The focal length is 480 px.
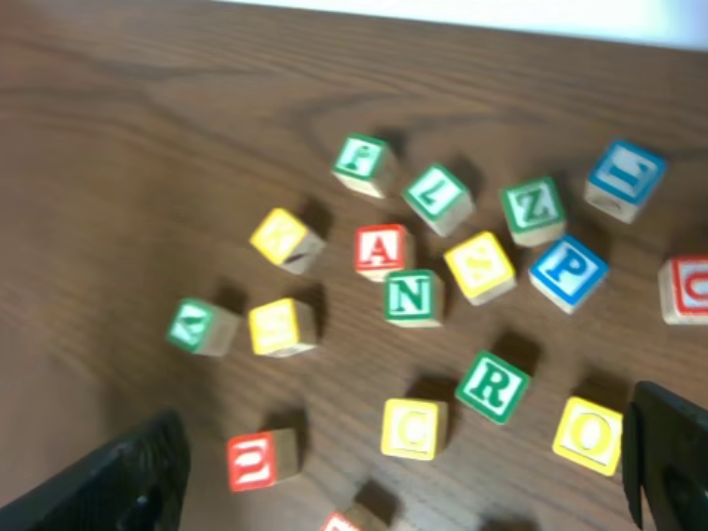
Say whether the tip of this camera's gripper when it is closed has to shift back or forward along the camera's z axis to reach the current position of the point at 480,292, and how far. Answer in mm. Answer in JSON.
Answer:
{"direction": "forward", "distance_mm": 171}

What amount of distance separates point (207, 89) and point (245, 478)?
0.324 meters

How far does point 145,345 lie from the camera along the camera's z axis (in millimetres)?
388

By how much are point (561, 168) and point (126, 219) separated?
0.357 m

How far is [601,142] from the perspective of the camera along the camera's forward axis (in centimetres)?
28.8

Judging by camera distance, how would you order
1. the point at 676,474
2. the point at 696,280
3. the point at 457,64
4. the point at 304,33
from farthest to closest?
the point at 304,33 > the point at 457,64 > the point at 696,280 > the point at 676,474

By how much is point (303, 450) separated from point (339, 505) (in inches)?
1.62

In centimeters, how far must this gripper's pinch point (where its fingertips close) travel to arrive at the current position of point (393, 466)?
21.5

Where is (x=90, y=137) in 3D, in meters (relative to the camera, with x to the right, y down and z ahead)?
(-0.250, -0.122, 0.477)

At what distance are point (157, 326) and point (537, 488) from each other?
0.296m

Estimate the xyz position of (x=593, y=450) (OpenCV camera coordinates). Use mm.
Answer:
(118, 91, 224)

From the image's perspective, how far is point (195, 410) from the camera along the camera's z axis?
355 mm

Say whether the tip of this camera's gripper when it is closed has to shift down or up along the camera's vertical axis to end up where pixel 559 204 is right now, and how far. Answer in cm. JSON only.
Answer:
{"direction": "up", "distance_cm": 6.9}

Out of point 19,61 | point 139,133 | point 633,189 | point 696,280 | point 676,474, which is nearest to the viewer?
point 676,474

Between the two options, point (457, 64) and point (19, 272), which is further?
point (19, 272)

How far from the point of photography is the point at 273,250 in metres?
0.326

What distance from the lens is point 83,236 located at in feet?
1.463

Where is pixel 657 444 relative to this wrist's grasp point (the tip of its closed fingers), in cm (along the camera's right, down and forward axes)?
(4.5, -0.3, -1.5)

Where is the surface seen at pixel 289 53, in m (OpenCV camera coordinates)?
(-0.053, -0.178, 0.406)

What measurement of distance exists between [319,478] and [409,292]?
5.26 inches

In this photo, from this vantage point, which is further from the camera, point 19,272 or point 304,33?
point 19,272

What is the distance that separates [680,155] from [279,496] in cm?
32.7

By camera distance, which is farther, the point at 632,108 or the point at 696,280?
the point at 632,108

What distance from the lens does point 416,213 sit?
12.80 inches

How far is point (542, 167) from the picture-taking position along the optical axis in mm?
299

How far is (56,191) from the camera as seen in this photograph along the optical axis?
0.476m

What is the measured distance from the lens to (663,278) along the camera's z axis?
0.804ft
